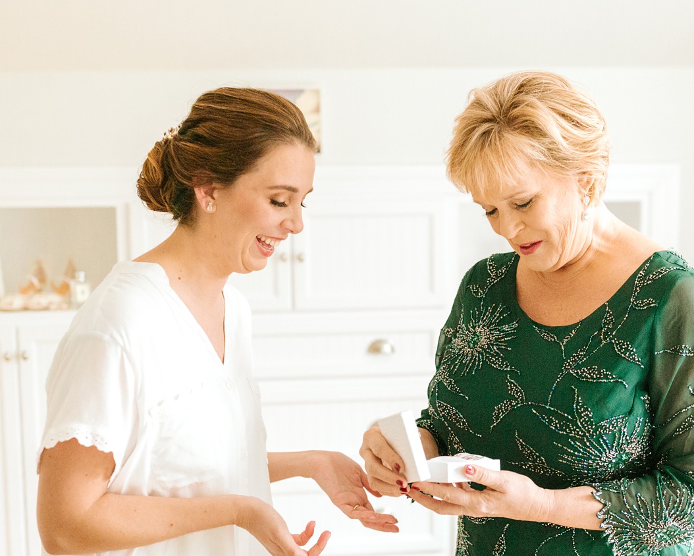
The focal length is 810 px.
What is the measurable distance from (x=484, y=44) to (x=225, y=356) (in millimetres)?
1936

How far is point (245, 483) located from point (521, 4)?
2.08m

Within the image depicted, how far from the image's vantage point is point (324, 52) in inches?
112

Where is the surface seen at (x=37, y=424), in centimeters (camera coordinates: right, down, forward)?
(-109, 51, 278)

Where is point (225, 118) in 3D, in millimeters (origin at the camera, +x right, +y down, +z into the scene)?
(-188, -246, 1267)

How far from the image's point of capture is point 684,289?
1.21m

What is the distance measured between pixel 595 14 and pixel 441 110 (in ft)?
1.94

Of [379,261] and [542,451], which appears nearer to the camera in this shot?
[542,451]

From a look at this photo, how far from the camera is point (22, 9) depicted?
2.55m

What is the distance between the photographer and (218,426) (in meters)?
1.23

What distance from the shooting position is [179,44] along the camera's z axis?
8.98ft

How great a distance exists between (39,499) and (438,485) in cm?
58

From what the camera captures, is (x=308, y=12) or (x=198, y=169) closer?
(x=198, y=169)

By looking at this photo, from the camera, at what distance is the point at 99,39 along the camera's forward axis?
8.79 ft

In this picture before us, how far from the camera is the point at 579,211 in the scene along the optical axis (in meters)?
1.30

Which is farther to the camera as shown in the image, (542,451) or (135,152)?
(135,152)

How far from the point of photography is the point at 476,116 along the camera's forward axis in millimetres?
1303

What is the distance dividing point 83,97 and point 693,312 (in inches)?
87.5

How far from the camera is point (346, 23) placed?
274 centimetres

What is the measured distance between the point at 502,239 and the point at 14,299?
1888mm

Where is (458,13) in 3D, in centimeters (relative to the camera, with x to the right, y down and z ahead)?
(37, -87, 277)
